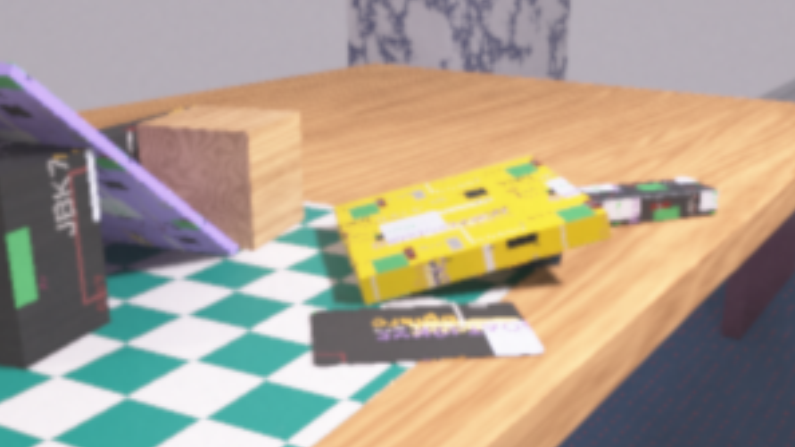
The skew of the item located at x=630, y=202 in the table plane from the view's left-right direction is 19 deg.
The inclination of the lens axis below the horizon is 16 deg.
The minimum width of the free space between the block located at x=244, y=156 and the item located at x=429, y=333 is 0.089 m.
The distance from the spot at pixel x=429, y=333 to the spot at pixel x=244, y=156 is 0.144 m.
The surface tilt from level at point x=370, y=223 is 12 deg.
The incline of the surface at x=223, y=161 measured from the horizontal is 90 deg.
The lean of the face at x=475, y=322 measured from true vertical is 90 deg.
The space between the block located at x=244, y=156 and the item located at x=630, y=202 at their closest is 0.141 m.
